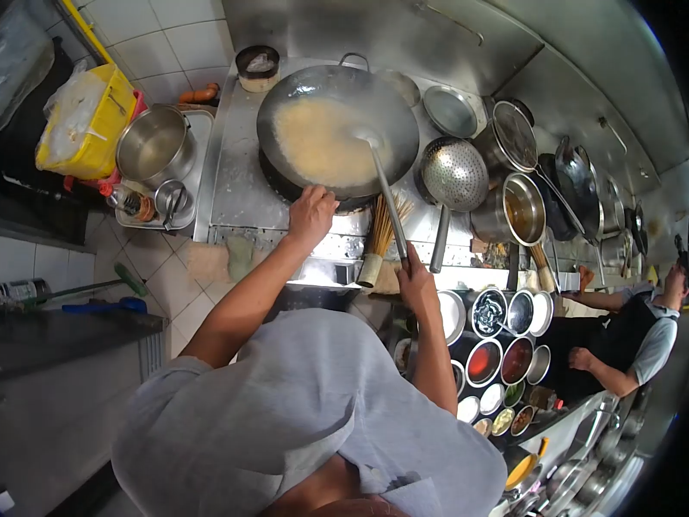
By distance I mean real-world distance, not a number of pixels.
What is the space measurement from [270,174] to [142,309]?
1245mm

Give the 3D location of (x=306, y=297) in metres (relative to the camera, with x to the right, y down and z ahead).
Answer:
(-0.200, 0.207, 1.396)

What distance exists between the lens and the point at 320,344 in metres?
0.352

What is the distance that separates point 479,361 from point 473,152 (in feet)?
2.200

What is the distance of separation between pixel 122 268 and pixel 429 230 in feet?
5.627

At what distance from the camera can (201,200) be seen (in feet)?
2.327

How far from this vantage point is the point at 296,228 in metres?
0.497

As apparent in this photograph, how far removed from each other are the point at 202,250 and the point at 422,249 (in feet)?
2.237

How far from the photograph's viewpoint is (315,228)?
1.601ft

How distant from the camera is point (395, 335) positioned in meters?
1.145

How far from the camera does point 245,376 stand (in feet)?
0.805

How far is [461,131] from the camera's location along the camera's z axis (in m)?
0.889

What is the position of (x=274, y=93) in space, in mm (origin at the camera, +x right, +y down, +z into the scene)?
(-183, -465, 620)

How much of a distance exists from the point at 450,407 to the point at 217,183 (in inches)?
33.65

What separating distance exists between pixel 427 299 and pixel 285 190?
0.528 meters

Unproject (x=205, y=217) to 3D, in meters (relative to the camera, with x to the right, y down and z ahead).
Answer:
(-0.418, -0.123, 0.719)

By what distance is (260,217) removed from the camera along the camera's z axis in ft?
2.480

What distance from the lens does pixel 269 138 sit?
610 mm
